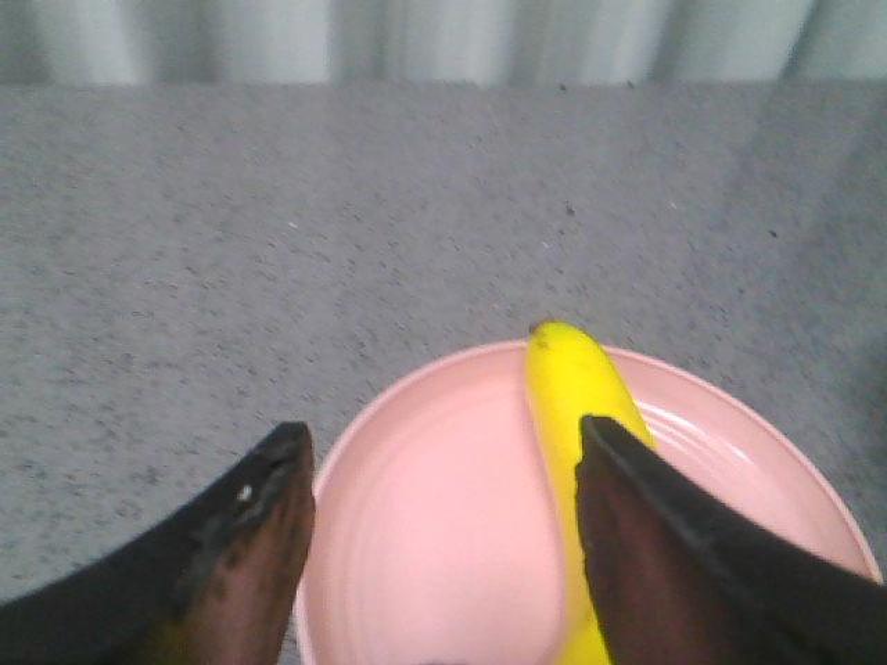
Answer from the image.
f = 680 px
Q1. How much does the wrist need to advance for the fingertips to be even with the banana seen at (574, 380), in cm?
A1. about 14.3 cm

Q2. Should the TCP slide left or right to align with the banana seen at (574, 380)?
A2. right

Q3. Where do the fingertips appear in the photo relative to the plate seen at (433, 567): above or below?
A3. above

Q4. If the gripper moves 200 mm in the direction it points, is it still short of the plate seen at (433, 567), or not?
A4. no

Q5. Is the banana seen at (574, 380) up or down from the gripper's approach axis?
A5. down

